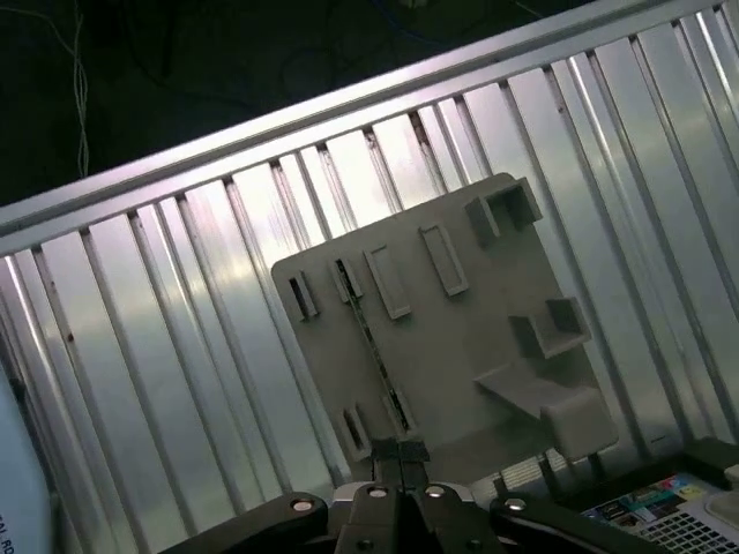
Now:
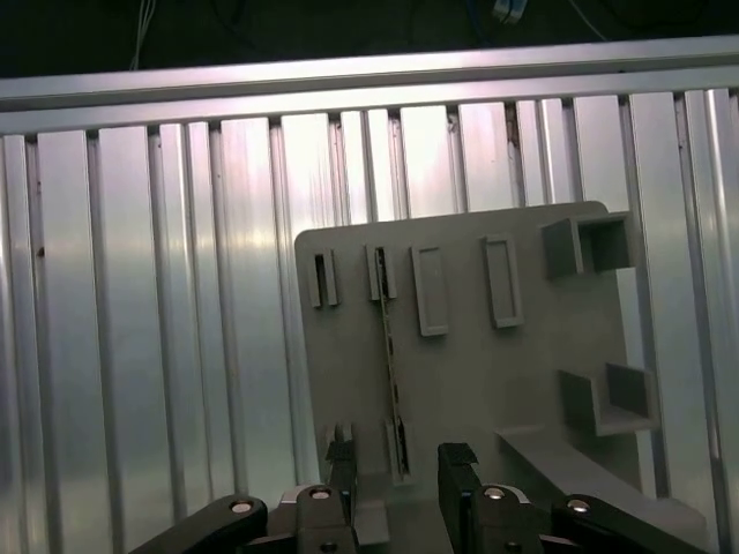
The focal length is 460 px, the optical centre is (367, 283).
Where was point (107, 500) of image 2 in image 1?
[180, 518]
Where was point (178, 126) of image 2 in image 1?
[151, 206]
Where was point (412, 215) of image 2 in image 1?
[359, 224]
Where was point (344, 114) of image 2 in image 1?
[282, 159]
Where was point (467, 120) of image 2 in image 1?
[381, 136]
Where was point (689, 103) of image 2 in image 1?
[557, 72]
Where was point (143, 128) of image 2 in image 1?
[124, 215]
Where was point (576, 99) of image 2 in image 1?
[465, 94]
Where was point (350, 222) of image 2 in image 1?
[311, 244]
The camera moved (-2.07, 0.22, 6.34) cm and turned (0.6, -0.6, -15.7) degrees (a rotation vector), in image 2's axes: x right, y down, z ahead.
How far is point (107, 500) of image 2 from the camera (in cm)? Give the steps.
Match in image 1: (180, 518)
Lens distortion: small
Corrected for the turn = (180, 518) rotated by (-0.6, 0.6, 15.7) degrees = (128, 464)
Shift in y = 464 - 500 = -36 px
Pixels from centre = 464 - 283 = 181 px
Depth = (focal length * move down - pixels from centre * move ahead) / shift = (460 * 0.22 - 181 * 6.34) / (-36) = (101.2 - 1147.54) / (-36) = -1046.34 / (-36) = 29.1 cm
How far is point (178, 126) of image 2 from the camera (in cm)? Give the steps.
Match in image 1: (151, 206)
Lens distortion: small
Corrected for the turn = (151, 206) rotated by (-0.6, 0.6, 15.7) degrees = (185, 157)
Shift in y = 157 - 126 = 31 px
Pixels from centre = 157 - 283 = -126 px
Depth = (focal length * move down - pixels from centre * move ahead) / shift = (460 * 0.22 - (-126) * 6.34) / 31 = (101.2 - (-798.84)) / 31 = 900.04 / 31 = 29.0 cm
